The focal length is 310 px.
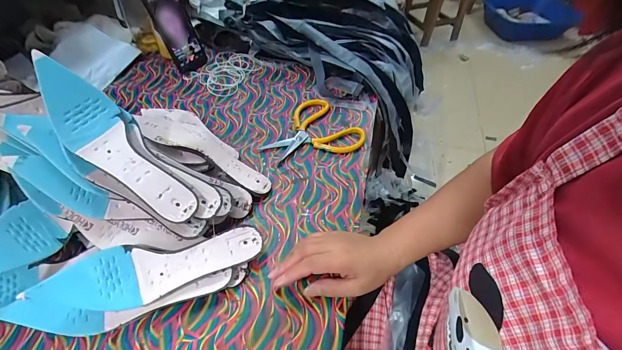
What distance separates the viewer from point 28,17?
2.383ft

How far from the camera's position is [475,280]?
245 mm

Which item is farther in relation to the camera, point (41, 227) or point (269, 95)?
point (269, 95)

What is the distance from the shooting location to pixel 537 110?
0.304 m

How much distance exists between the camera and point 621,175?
0.572ft

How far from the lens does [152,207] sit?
1.187ft

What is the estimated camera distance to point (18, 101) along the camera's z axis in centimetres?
39.4

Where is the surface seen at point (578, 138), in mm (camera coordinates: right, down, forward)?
(181, -25, 208)

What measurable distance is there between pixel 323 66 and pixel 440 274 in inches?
18.49

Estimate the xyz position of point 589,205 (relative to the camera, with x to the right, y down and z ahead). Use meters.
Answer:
(0.166, 0.018, 0.183)

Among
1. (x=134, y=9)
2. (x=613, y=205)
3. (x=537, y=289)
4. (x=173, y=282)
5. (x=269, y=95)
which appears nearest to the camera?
(x=613, y=205)

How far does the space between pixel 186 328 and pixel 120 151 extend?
0.229 meters

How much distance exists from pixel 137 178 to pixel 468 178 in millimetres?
422

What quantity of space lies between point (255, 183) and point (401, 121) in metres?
0.447

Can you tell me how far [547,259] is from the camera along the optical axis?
0.190m

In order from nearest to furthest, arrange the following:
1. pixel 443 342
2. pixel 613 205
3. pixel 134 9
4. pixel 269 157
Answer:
1. pixel 613 205
2. pixel 443 342
3. pixel 269 157
4. pixel 134 9

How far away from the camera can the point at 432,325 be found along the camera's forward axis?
15.89 inches

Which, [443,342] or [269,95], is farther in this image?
[269,95]

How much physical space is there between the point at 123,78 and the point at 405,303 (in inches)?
28.88

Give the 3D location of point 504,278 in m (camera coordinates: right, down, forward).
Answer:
(0.138, 0.074, 0.219)

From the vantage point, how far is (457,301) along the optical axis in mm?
262

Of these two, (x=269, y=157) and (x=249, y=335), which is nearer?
(x=249, y=335)

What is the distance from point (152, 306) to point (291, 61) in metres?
0.564
